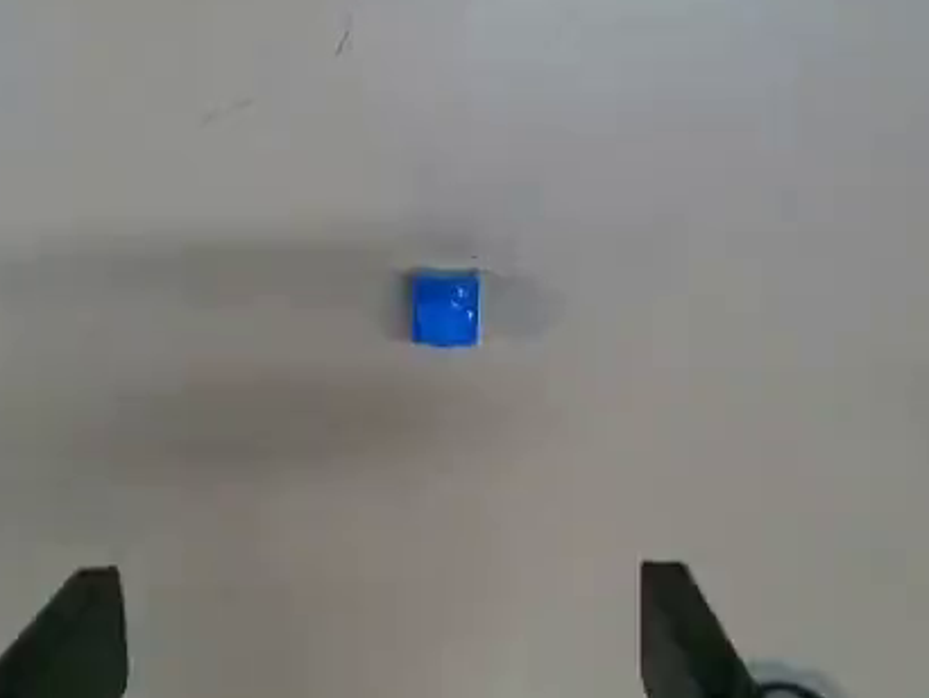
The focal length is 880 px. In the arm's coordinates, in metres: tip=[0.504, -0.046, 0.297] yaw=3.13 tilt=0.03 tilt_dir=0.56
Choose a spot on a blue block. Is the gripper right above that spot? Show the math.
Blue block: at (442, 293)
Going straight down, the gripper lands at: (435, 304)
Gap right in the image ~ 0.003 m
Gap up in the image ~ 0.005 m
Image right, in the arm's axes = (cos(yaw), sin(yaw)) = (cos(3.13), sin(3.13)) = (-1.000, 0.012)
Image up, in the arm's axes = (-sin(yaw), cos(yaw)) = (-0.012, -1.000)
Move = gap right * image right + gap up * image up = 0.003 * (-1.000, 0.012) + 0.005 * (-0.012, -1.000) = (-0.003, -0.005) m
New position = tip + move = (0.504, -0.046) + (-0.003, -0.005) = (0.501, -0.051) m
Distance to move = sqrt((-0.003)**2 + (-0.005)**2) = 0.006 m
Lined up (within 0.02 m)? 0.006 < 0.02, so yes
